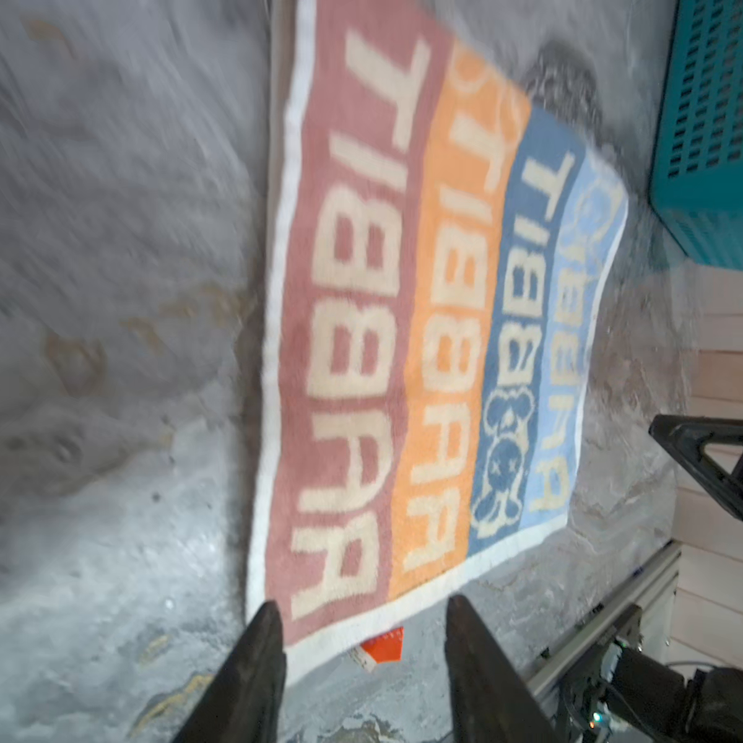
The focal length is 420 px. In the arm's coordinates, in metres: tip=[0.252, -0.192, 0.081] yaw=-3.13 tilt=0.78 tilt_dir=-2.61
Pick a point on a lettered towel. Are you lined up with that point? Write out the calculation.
Lettered towel: at (452, 212)
Going straight down, the gripper lands at: (231, 520)
Error right in the picture: about 0.107 m
Error up in the picture: about 0.114 m
Picture right, in the arm's axes = (cos(yaw), sin(yaw)) = (cos(-3.13), sin(-3.13)) = (-1.000, -0.012)
Picture up, in the arm's axes = (-sin(yaw), cos(yaw)) = (0.012, -1.000)
Move = error right * picture right + error up * picture up = 0.107 * (-1.000, -0.012) + 0.114 * (0.012, -1.000) = (-0.106, -0.115) m
Goal = tip + move = (0.252, -0.192) + (-0.106, -0.115) = (0.146, -0.307) m
Length of the move = sqrt((-0.106)^2 + (-0.115)^2) = 0.156 m
Lined up (within 0.02 m)? 0.156 >= 0.02, so no
